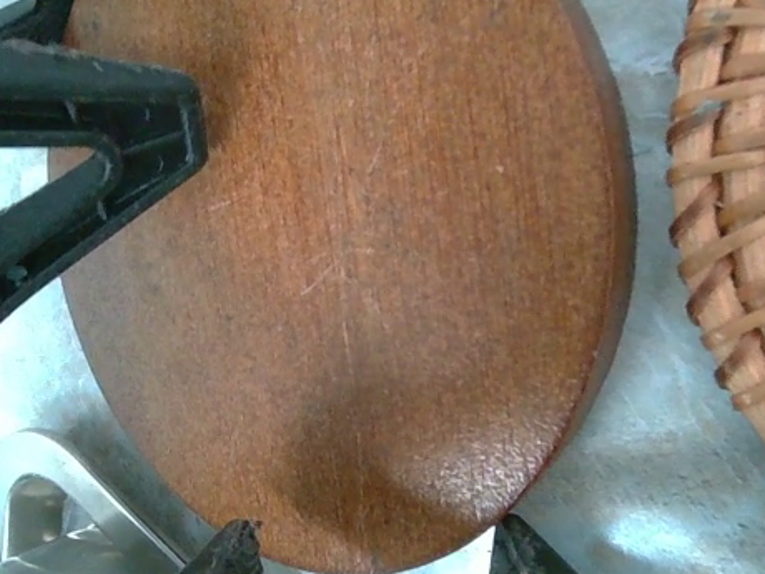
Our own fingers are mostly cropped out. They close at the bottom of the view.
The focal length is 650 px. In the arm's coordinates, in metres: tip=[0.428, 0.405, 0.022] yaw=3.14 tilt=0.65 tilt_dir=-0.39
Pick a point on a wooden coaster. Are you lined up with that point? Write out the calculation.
Wooden coaster: at (351, 336)
Going straight down, the gripper lands at: (378, 548)
Gap right in the picture ≈ -0.004 m
Gap up in the picture ≈ 0.032 m
Picture right, in the arm's axes = (cos(yaw), sin(yaw)) = (cos(3.14), sin(3.14)) = (-1.000, 0.002)
Picture up, in the arm's axes = (-sin(yaw), cos(yaw)) = (-0.002, -1.000)
Move = gap right * picture right + gap up * picture up = -0.004 * (-1.000, 0.002) + 0.032 * (-0.002, -1.000) = (0.004, -0.032) m
New position = tip + move = (0.428, 0.405) + (0.004, -0.032) = (0.432, 0.373) m
Length of the move = sqrt(0.004^2 + (-0.032)^2) = 0.032 m
Lined up (within 0.02 m)? 0.032 >= 0.02, so no
